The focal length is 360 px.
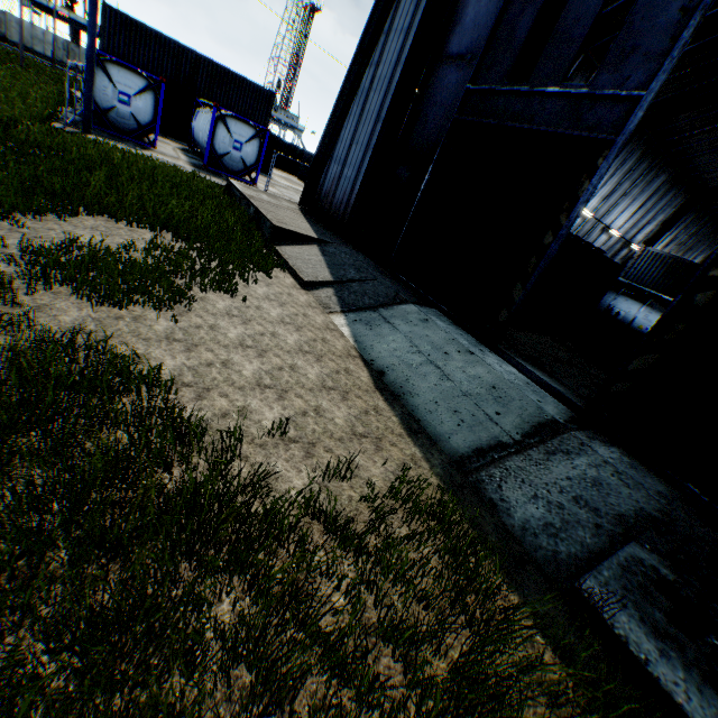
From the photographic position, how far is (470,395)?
618cm

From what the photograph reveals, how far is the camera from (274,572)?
7.80 ft

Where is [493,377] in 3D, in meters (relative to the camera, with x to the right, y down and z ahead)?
(2.50, 0.35, 6.70)

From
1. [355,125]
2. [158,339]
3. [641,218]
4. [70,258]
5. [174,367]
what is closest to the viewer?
[174,367]

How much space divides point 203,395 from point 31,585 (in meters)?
2.27

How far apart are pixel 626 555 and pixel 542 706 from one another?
211 cm

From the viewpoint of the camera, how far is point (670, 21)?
234 inches

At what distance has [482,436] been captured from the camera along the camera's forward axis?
213 inches

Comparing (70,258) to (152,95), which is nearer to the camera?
(70,258)

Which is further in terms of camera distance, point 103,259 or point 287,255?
point 287,255

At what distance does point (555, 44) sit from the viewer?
7484mm

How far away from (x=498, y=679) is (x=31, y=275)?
21.3ft

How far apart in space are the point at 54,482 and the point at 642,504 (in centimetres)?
633

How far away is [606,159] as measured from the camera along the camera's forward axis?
6.49m

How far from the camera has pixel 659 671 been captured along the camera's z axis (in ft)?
10.1

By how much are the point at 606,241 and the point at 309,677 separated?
34487mm

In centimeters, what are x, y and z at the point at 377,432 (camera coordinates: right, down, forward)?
(25, 99, 486)

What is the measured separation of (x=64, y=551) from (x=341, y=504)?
2149mm

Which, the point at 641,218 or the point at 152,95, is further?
the point at 641,218

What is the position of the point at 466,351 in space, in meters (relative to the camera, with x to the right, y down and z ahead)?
(2.19, -0.15, 7.33)

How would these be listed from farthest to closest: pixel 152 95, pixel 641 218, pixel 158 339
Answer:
1. pixel 641 218
2. pixel 152 95
3. pixel 158 339

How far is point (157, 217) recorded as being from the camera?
861 cm

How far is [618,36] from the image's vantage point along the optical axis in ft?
21.5
